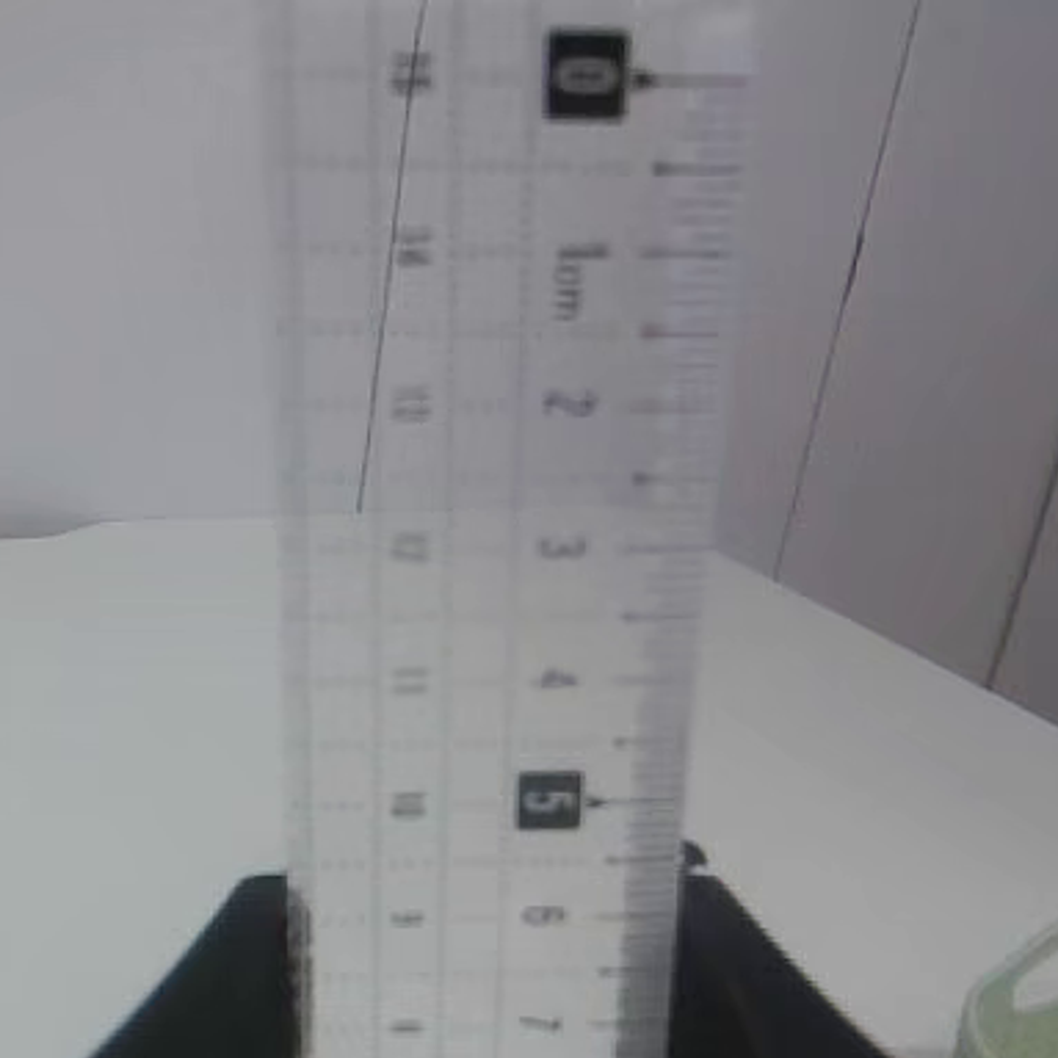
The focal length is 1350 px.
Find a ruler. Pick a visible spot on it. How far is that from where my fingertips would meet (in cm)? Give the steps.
Where the fingertips would meet: at (480, 974), depth ≈ 12.0 cm
Ruler: at (495, 667), depth ≈ 10.3 cm
Forward = object depth - fingertip depth = 10.3 - 12.0 = -1.7 cm
Right of the fingertips ≈ 0.1 cm
Down from the fingertips ≈ -2.8 cm
Straight-line distance = √(forward² + right² + down²) = √((-1.7)² + 0.1² + (-2.8)²) = 3.3 cm
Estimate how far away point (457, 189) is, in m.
0.09
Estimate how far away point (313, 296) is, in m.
0.10
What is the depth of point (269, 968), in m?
0.10
